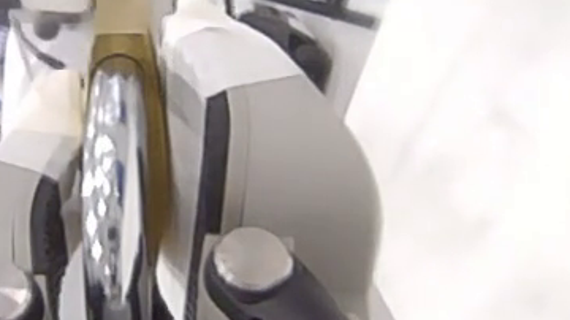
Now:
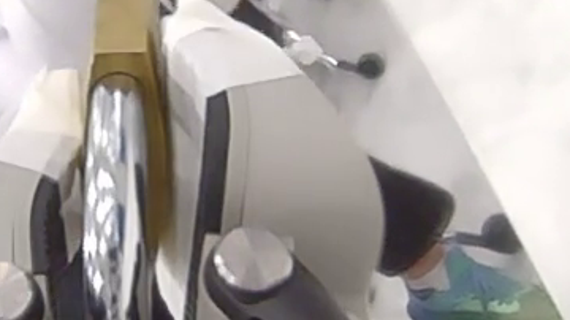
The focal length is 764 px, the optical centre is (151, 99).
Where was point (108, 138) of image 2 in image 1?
moved
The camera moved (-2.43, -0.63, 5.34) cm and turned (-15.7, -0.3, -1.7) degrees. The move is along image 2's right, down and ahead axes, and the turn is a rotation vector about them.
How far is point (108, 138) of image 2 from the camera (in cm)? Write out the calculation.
In image 1: it moved, so can't triangulate
Depth ~ 10.2 cm
